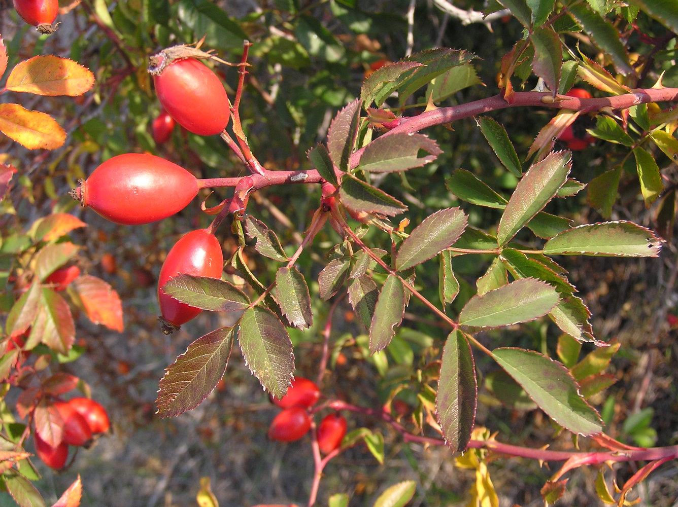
nearer the camera? the orange leaf @ (50, 76) or the elongated red rose hip @ (137, 189)
Answer: elongated red rose hip
How distant is the serrated leaf @ (605, 241) from the elongated red rose hip @ (137, 189)? Answer in cm. Leave out the unit.
Answer: 8.6
How much length does the serrated leaf @ (605, 241) have? Answer in cm. Leave out the unit.
Answer: 2.2
